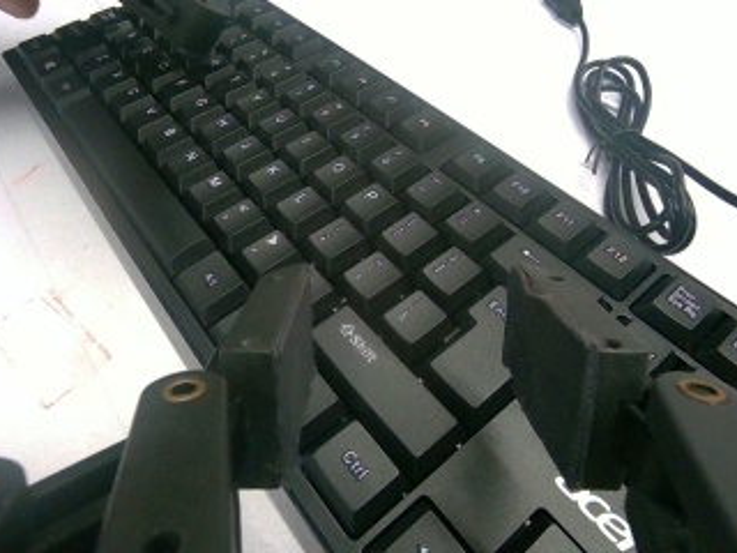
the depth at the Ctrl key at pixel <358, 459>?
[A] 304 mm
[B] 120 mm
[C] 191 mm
[B]

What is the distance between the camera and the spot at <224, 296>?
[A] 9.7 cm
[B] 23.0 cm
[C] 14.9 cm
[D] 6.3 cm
[C]

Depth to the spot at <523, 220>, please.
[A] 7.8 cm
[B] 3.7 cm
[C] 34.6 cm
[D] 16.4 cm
[D]

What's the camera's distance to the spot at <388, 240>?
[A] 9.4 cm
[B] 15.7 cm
[B]

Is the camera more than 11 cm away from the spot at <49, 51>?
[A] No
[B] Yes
[B]

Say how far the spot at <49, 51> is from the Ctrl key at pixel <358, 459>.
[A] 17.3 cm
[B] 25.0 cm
[B]

